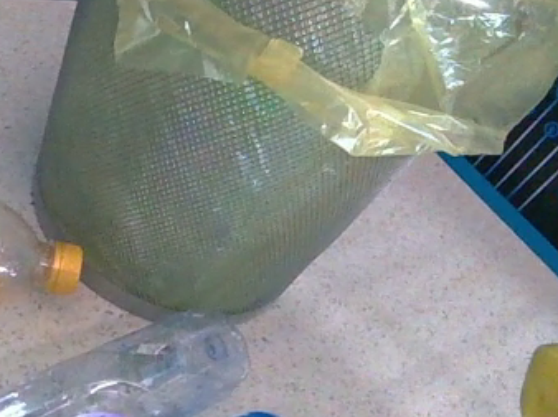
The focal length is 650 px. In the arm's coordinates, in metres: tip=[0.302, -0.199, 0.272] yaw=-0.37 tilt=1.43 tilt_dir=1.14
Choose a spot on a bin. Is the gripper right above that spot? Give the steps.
Bin: at (197, 190)
Where the gripper would land: below the picture
Error right in the picture ≈ 0.051 m
Error up in the picture ≈ 0.204 m
Picture right, in the arm's axes = (cos(yaw), sin(yaw)) = (cos(-0.37), sin(-0.37)) = (0.932, -0.362)
Picture up, in the arm's axes = (-sin(yaw), cos(yaw)) = (0.362, 0.932)
Move = error right × picture right + error up × picture up = 0.051 × (0.932, -0.362) + 0.204 × (0.362, 0.932) = (0.121, 0.172) m
Target = tip + move = (0.302, -0.199) + (0.121, 0.172) = (0.423, -0.027) m
Length of the move = √(0.121² + 0.172²) = 0.210 m
Lined up (within 0.02 m)? 0.210 ≥ 0.02, so no
